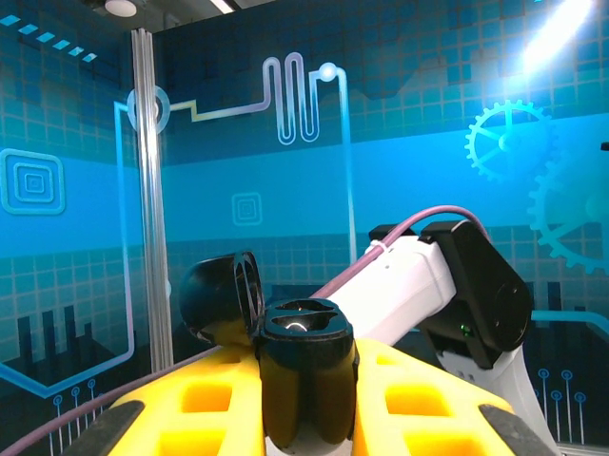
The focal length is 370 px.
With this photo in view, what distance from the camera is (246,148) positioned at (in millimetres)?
854

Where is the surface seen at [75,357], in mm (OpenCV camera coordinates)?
(-457, 261, 732)

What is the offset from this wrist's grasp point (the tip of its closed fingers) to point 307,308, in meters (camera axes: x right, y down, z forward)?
(0.000, -0.014, 0.001)

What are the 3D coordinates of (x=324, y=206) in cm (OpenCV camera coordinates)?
(4.2, -4.5, 80.3)

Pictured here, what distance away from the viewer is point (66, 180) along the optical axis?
2.408 feet

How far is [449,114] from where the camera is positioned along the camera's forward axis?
0.717 m

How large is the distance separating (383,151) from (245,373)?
729 millimetres

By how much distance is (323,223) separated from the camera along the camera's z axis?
0.806 m

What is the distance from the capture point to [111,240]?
0.830 meters

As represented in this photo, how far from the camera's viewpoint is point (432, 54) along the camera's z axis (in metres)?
0.721

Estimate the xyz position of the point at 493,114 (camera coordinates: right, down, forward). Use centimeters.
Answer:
(35.6, -21.3, 69.3)

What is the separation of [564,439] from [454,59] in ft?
2.413

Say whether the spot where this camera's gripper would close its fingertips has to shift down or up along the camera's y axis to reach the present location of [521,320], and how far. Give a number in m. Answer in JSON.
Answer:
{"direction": "down", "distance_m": 0.043}

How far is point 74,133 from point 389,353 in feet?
2.824

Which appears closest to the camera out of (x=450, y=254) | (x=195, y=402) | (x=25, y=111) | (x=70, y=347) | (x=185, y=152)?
(x=195, y=402)

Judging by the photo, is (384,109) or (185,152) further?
(185,152)

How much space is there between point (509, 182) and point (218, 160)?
0.623 metres

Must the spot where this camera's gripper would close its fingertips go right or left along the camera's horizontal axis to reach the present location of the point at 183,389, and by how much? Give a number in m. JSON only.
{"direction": "left", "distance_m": 0.024}

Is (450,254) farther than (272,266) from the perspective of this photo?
No

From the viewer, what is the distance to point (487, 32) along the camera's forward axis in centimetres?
68.9

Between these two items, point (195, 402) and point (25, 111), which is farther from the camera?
point (25, 111)

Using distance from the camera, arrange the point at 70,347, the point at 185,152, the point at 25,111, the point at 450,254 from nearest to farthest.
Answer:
the point at 450,254 < the point at 25,111 < the point at 70,347 < the point at 185,152

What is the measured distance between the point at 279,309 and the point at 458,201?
70.1 cm

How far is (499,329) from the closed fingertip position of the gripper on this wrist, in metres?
0.249

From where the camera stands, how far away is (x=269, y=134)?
834 millimetres

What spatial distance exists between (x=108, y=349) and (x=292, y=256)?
45.3cm

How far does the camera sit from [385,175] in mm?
759
